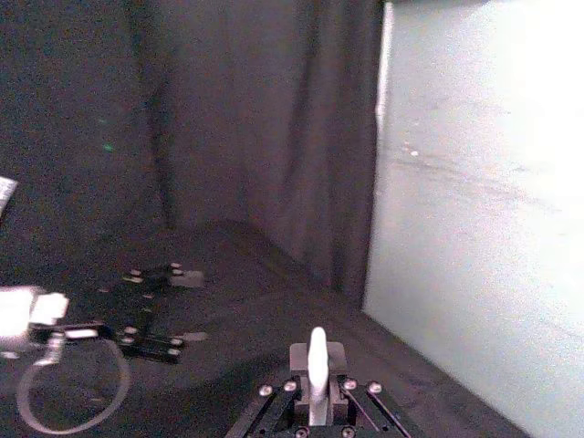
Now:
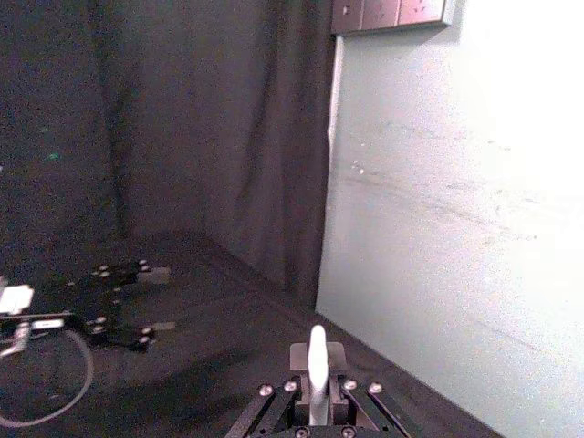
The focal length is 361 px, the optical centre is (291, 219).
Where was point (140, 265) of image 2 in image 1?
[172, 268]
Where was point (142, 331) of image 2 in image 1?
[172, 342]
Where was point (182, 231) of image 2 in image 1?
[225, 221]
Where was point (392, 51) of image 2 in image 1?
[450, 15]
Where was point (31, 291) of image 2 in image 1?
[66, 300]
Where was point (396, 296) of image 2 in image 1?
[453, 289]
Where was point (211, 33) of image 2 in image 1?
[246, 12]
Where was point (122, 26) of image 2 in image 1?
[156, 13]
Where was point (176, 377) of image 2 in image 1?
[214, 382]
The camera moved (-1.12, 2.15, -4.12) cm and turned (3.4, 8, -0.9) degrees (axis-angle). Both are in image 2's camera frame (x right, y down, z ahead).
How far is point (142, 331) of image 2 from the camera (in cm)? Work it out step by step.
In image 1: (172, 342)
Lens distortion: small
Without the rotation = (172, 342) rotated by (-3.4, -8, 0.9) degrees = (107, 372)
Shift in y = 372 - 331 = 41 px
Pixels from centre = 372 - 219 = 153 px
Depth = (focal length × move down - pixels from centre × move ahead) / shift = (361 × 2.15 - 153 × (-4.12)) / 41 = (776.15 - (-630.36)) / 41 = 1406.51 / 41 = 34.3 cm
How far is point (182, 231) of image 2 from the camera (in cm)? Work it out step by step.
In image 1: (225, 221)
Lens distortion: small
Without the rotation = (225, 221) rotated by (-3.4, -8, 0.9) degrees = (171, 241)
Shift in x = 171 - 182 = -11 px
Pixels from centre = 171 - 291 = -120 px
Depth = (focal length × move right - pixels from centre × move ahead) / shift = (361 × (-1.12) - (-120) × (-4.12)) / (-11) = (-404.32 - 494.4) / (-11) = -898.72 / (-11) = 81.7 cm
